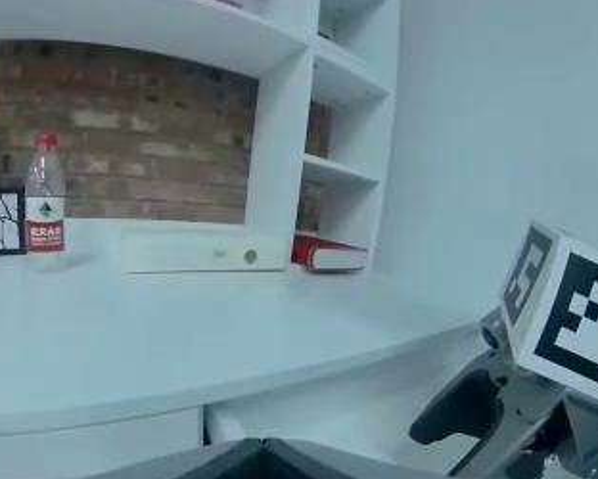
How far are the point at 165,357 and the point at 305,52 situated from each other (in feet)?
2.185

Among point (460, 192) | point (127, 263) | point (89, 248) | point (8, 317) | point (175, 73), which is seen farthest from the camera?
point (460, 192)

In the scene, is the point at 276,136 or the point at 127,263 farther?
the point at 276,136

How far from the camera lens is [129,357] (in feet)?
0.627

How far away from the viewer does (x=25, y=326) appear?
19.7 cm

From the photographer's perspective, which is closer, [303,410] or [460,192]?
[303,410]

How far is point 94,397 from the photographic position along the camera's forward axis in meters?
0.136

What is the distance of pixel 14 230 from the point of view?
46.6 centimetres

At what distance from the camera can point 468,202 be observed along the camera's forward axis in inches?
36.59

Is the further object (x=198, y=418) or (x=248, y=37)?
(x=248, y=37)

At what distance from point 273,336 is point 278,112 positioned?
58.4 cm

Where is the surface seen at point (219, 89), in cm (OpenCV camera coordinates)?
(-21.9, -44.7, 80.7)

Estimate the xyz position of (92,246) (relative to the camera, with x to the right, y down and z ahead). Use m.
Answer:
(-0.472, -0.001, 0.574)

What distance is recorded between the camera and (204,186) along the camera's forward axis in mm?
819

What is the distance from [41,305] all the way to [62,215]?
0.672 feet

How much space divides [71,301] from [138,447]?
0.222 meters

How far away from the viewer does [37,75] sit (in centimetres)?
51.9

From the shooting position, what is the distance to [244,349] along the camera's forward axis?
240 millimetres

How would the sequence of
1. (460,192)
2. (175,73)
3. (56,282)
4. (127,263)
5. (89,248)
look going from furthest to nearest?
(460,192) > (175,73) > (89,248) > (127,263) > (56,282)

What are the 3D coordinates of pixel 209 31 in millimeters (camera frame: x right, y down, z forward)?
(-174, -456, 560)

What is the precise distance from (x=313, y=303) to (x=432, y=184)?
834 millimetres

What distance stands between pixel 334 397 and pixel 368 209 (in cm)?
57.2

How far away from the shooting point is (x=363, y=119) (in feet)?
2.782
